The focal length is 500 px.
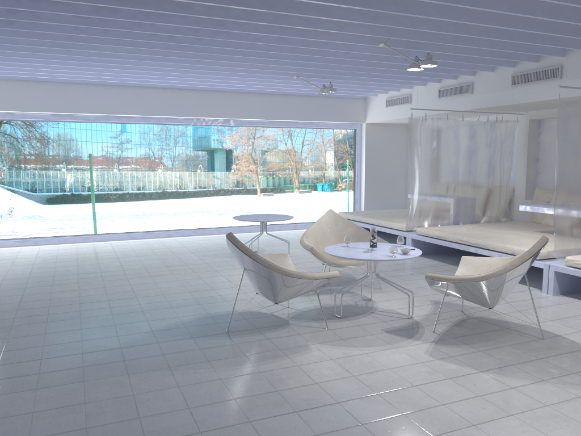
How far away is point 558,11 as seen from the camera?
4190mm

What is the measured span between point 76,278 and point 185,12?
10.4ft

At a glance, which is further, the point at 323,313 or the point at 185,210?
the point at 185,210

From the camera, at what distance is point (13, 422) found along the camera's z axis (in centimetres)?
251

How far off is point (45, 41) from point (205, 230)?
4230mm

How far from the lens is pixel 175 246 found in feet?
25.1

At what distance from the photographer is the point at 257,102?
8732 mm

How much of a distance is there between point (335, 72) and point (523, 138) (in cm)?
303

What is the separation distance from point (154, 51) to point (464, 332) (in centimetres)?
433

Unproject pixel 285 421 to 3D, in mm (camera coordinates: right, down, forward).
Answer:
(-27, 1016, 2513)

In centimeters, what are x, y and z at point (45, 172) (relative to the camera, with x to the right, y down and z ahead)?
(-445, -82, 913)

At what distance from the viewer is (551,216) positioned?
22.4 ft

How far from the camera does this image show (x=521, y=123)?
24.7ft

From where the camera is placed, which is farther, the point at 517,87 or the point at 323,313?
the point at 517,87

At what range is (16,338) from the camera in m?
3.70

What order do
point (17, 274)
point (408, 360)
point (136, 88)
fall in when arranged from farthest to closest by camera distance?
1. point (136, 88)
2. point (17, 274)
3. point (408, 360)

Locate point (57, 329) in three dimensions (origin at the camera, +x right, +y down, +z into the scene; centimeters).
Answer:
(-180, 86, 388)

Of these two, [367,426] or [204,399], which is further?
[204,399]

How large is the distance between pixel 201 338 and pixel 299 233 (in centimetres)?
541

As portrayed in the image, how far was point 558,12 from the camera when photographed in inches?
165

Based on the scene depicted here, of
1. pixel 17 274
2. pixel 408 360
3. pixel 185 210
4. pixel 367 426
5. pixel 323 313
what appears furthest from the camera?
pixel 185 210

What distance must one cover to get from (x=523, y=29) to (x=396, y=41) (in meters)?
1.23

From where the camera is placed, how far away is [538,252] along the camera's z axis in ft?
11.6
